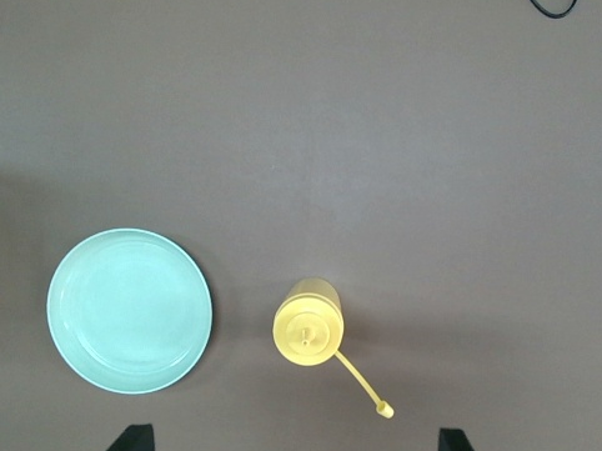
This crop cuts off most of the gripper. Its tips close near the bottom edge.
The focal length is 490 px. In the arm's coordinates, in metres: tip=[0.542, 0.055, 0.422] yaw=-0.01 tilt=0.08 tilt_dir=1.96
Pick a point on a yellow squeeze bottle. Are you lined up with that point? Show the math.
Yellow squeeze bottle: pixel (309, 321)
Going straight down, the gripper lands at: (326, 319)
Gap right in the image ≈ -0.015 m
Gap up in the image ≈ -0.001 m
Image right, in the arm's axes = (cos(yaw), sin(yaw)) = (cos(-0.01), sin(-0.01)) = (1.000, -0.010)
Image up, in the arm's axes = (-sin(yaw), cos(yaw)) = (0.010, 1.000)
Move = gap right * image right + gap up * image up = -0.015 * (1.000, -0.010) + (-0.001) * (0.010, 1.000) = (-0.015, -0.001) m
Goal = tip + move = (0.542, 0.055) + (-0.015, -0.001) = (0.527, 0.054) m
Distance to move = sqrt((-0.015)^2 + (-0.001)^2) = 0.015 m
Lined up (within 0.02 m)? 0.015 < 0.02, so yes
